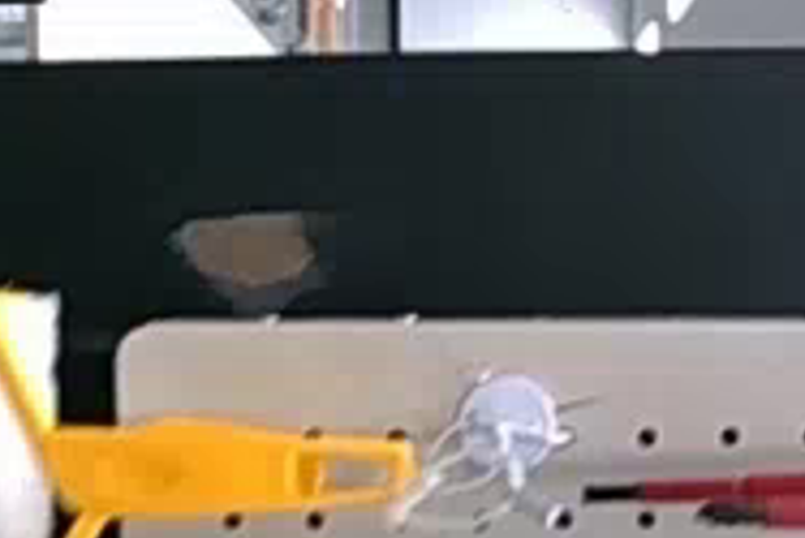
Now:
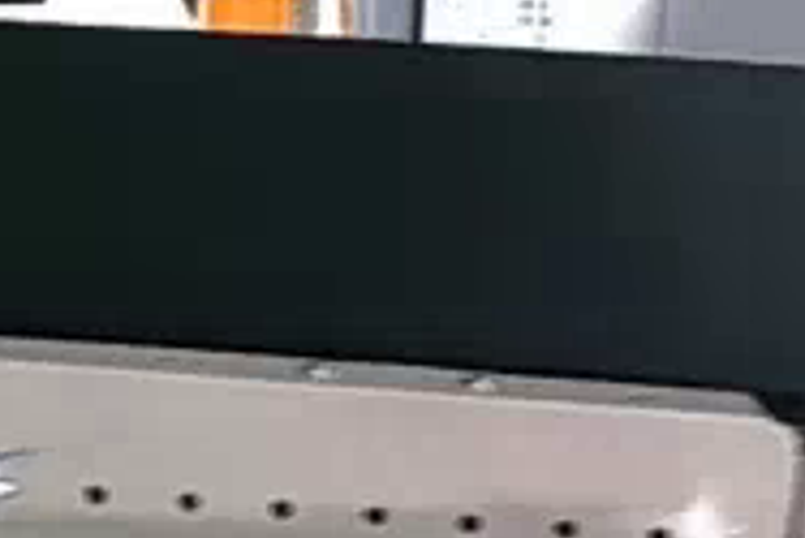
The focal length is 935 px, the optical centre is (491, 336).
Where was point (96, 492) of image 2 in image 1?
[647, 434]
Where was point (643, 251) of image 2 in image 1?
out of view
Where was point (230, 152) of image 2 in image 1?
[706, 146]
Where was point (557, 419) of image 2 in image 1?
out of view
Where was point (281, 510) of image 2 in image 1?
out of view
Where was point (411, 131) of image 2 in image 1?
out of view
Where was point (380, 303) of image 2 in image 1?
out of view
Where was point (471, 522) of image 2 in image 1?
out of view
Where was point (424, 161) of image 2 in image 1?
out of view
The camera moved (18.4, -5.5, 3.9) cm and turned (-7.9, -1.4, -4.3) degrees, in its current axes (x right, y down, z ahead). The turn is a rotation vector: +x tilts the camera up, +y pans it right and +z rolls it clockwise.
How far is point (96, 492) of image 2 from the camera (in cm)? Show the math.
In image 1: (647, 434)
Lens distortion: small
Without the rotation = (647, 434) rotated by (7.9, 1.4, 4.3) degrees = (667, 317)
Shift in x = 667 − 96 = 571 px
Pixels from centre = 667 − 491 = 176 px
Depth = (focal length × move right − pixels from centre × move ahead) ÷ shift = (935 × 18.4 − 176 × 3.9) ÷ 571 = (17204 − 686.4) ÷ 571 = 16517.6 ÷ 571 = 28.9 cm
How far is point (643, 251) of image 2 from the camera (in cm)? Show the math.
In image 1: out of view, so can't triangulate
Depth ≈ 30.4 cm
